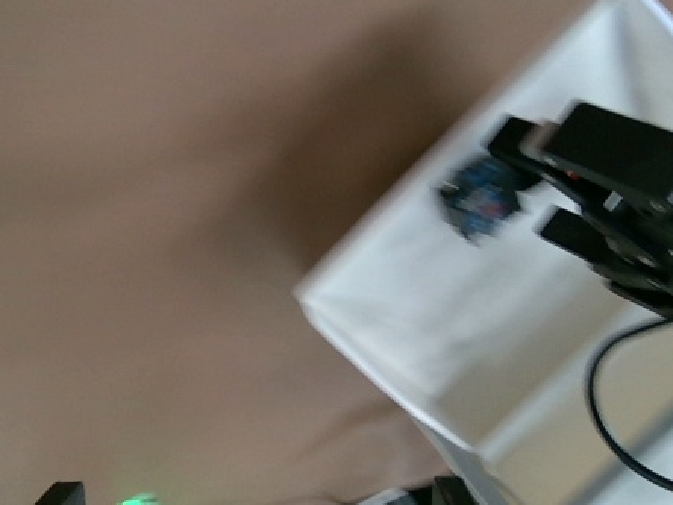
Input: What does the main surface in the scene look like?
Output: It is a plain brownish-tan surface with soft shadows and a few wrinkles near the bottom.
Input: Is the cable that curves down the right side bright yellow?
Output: No, it's black.
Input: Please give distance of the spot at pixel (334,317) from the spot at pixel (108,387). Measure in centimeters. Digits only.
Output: 23.4
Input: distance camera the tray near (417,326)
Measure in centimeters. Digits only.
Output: 45.2
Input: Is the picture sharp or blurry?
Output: Somewhat blurry.
